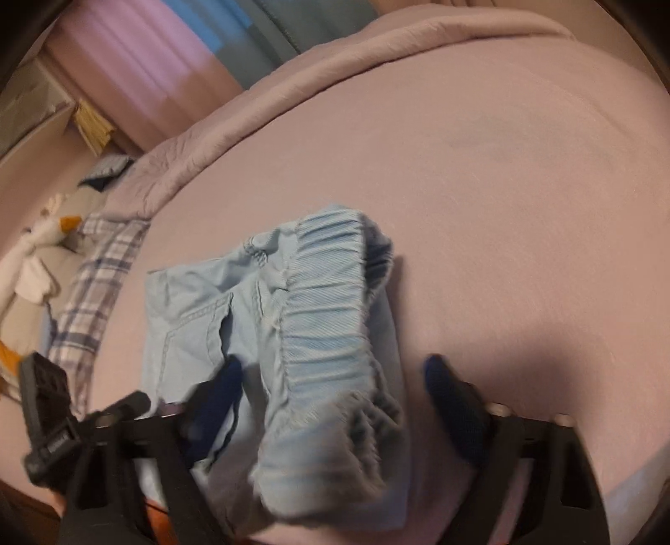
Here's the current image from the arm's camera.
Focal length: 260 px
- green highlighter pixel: No green highlighter visible.
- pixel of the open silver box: No open silver box visible.
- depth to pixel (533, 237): 11.1 cm.
